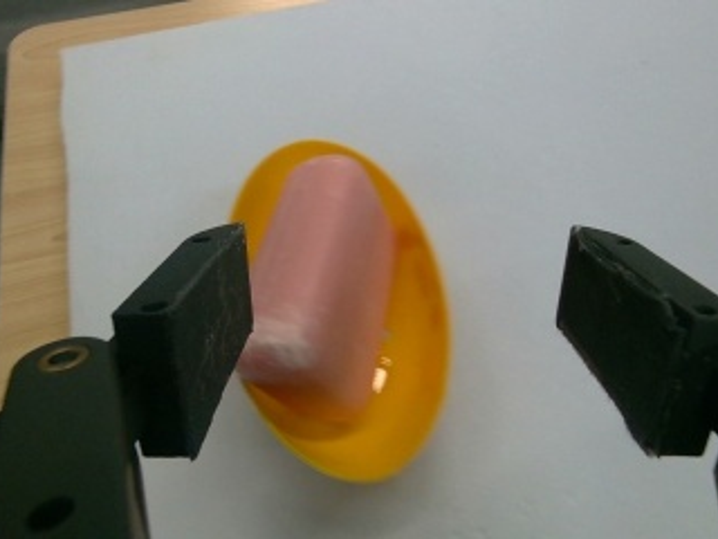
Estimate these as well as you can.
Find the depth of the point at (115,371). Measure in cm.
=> Approximately 7.0 cm
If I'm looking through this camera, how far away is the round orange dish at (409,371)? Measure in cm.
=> Approximately 16.8 cm
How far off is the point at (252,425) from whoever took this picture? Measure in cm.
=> Approximately 19.4 cm
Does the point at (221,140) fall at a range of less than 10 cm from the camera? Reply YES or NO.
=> NO
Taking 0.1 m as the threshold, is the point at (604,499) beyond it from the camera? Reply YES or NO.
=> YES
